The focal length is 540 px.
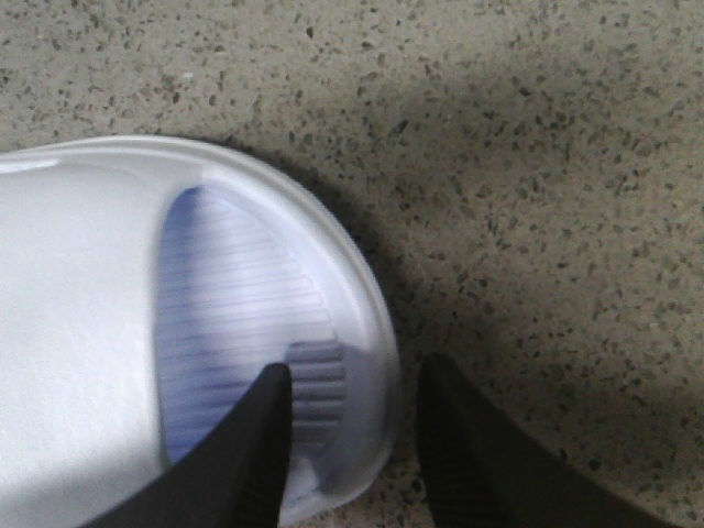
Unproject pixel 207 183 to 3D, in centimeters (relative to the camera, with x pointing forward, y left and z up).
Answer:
(12.6, 3.5, 1.6)

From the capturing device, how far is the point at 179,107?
154 mm

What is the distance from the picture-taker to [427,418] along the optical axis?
108 mm

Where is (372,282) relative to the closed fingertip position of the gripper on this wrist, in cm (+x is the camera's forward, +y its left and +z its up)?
(0.6, -0.3, 2.5)

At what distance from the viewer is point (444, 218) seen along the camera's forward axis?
0.478 feet

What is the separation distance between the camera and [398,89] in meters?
0.150

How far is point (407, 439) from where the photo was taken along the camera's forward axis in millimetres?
141

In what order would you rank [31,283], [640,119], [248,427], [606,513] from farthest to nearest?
[640,119] > [31,283] > [248,427] > [606,513]

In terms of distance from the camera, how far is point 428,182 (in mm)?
147

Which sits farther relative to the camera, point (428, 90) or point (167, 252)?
point (428, 90)

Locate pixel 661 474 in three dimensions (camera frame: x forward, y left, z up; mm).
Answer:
(136, -77, -56)

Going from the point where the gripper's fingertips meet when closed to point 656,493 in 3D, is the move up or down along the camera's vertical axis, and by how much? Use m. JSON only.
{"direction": "down", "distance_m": 0.028}

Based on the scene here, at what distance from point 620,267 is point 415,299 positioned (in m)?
0.054

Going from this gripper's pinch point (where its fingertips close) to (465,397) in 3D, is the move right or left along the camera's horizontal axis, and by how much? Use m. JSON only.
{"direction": "right", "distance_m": 0.018}

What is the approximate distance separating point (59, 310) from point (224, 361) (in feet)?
0.119

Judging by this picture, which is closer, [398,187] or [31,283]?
[31,283]

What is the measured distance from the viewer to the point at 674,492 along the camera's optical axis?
0.136 m

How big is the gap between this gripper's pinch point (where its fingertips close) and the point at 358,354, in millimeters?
9

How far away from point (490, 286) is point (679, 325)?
4.8cm

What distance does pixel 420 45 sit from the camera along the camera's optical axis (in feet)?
0.494

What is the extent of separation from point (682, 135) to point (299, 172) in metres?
0.102

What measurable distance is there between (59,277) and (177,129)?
56mm

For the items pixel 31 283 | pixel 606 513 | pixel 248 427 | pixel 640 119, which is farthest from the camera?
pixel 640 119

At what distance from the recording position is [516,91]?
0.147m

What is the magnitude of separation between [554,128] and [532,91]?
0.038ft

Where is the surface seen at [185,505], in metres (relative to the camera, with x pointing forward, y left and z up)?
(0.067, 0.021, -0.031)

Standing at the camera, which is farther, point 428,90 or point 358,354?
point 428,90
